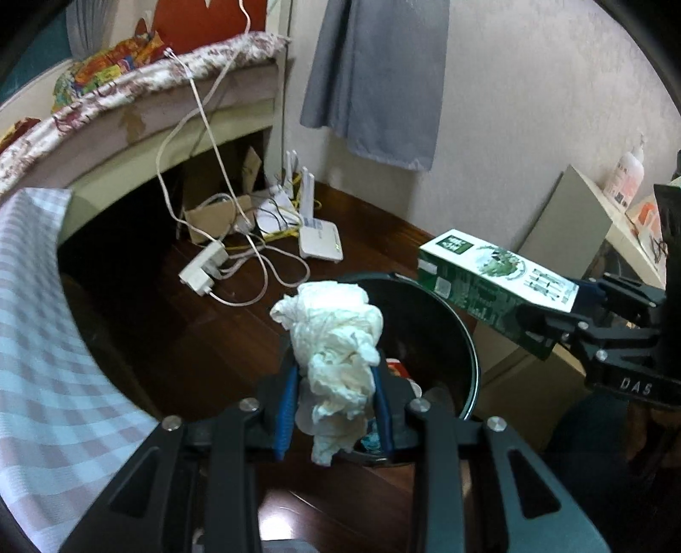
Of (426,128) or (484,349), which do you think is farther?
(484,349)

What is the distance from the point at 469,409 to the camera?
23.4 cm

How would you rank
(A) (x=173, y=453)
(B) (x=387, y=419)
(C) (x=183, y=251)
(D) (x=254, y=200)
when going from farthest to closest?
(D) (x=254, y=200) → (C) (x=183, y=251) → (B) (x=387, y=419) → (A) (x=173, y=453)

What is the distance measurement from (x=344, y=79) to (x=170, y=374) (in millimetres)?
682

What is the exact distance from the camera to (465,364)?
28.5 cm

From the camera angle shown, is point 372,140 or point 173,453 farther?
point 372,140

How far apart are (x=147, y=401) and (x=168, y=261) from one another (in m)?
0.41

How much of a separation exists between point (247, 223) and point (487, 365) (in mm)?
662

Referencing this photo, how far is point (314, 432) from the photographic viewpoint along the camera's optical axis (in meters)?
0.10

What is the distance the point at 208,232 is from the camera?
2.106 ft

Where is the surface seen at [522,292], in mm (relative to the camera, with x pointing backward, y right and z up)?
(-133, 120, -2)

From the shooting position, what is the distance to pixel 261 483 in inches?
13.95

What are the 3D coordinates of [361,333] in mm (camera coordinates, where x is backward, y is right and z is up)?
(-104, 12, -17)

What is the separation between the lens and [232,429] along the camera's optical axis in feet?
0.21

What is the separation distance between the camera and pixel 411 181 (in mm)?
610

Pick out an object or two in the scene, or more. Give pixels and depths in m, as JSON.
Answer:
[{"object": "green-and-white milk carton", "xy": [490, 281], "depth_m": 0.149}, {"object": "round black trash bin", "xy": [468, 353], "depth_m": 0.282}, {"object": "crumpled white tissue wad", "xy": [334, 340], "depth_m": 0.102}]

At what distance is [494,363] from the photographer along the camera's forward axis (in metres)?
0.36

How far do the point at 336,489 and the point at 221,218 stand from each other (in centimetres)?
68.8
